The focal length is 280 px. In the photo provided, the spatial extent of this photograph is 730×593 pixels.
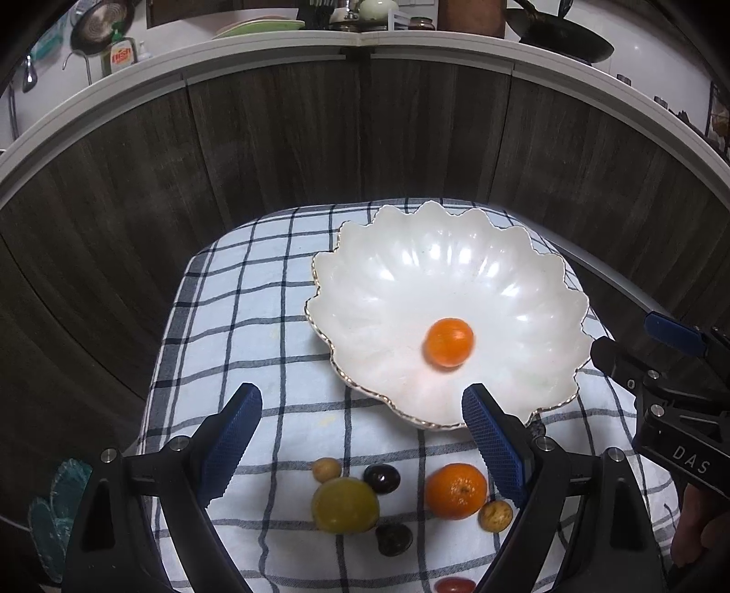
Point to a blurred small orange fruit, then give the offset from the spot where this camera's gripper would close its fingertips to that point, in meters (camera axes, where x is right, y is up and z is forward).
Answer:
(450, 343), offset (0.078, 0.006, 0.107)

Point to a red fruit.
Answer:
(454, 585)

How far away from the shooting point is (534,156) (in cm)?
42.5

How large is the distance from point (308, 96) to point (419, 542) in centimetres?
74.8

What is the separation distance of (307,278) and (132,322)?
1.315 ft

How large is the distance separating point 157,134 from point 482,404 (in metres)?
0.54

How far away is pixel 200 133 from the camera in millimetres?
358

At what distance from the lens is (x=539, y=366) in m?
0.24

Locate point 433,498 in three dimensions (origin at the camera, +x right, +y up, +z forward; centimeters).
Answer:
(5.1, -13.4, 16.3)

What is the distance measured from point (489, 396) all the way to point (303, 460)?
0.17 metres

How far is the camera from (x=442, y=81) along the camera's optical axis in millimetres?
432

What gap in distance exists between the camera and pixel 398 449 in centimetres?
21.2

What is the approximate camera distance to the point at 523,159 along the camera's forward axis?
446 mm

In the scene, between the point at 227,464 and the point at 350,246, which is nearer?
the point at 227,464

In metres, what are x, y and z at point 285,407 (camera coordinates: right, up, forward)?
(-0.068, -0.086, 0.236)

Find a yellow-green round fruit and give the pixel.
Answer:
(346, 505)

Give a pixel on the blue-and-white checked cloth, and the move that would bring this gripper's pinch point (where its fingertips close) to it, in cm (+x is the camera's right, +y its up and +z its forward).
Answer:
(237, 315), offset (-14.2, 3.0, 17.2)

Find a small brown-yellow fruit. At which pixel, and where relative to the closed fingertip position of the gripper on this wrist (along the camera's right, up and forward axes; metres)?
[495, 516], offset (0.100, -0.118, 0.019)

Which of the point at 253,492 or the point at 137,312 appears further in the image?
the point at 137,312

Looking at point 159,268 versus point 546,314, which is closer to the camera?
point 546,314

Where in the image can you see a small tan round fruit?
(326, 470)

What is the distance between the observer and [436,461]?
0.666 feet

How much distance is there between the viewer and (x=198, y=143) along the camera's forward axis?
370mm
